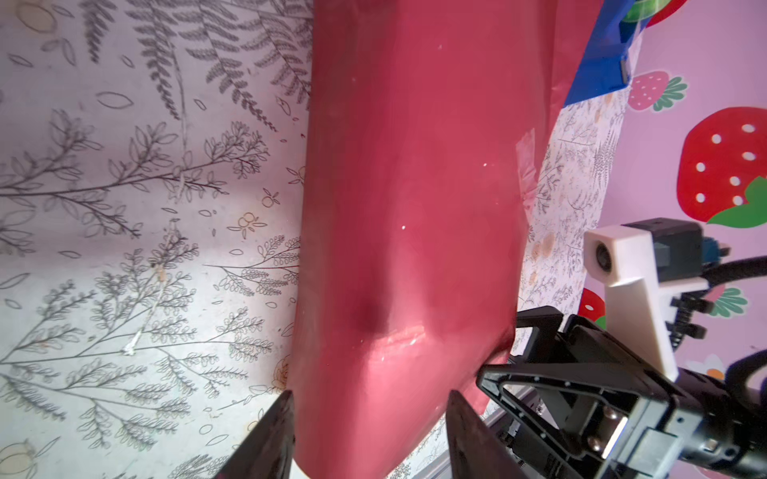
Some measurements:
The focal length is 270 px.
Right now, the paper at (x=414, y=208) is 2.8 in from the gripper tips.
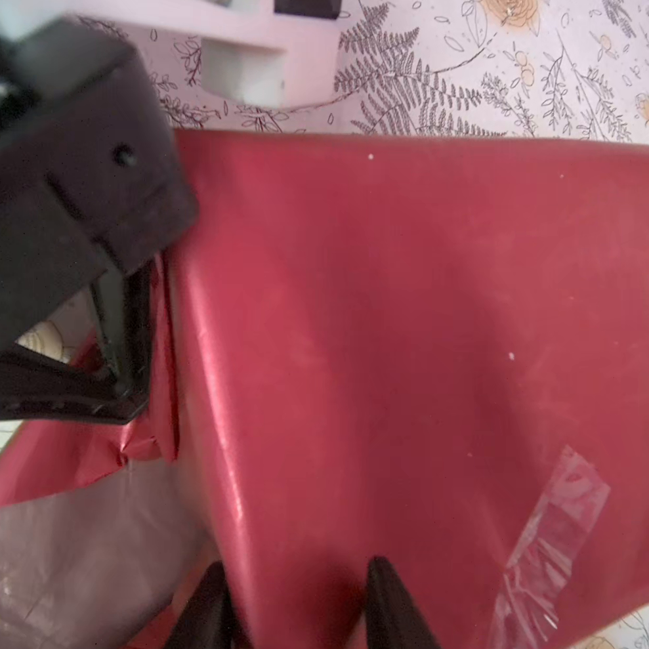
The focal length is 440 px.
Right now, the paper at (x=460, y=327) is 2.7 in from the gripper tips.
